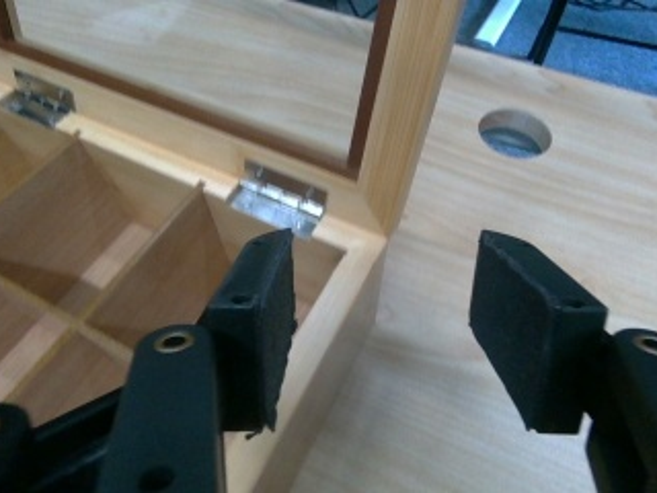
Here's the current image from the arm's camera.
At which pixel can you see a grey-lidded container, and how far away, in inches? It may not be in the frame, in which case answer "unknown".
unknown
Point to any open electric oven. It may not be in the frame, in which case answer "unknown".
unknown
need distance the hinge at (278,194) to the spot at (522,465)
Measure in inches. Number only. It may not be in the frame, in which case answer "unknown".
6.1
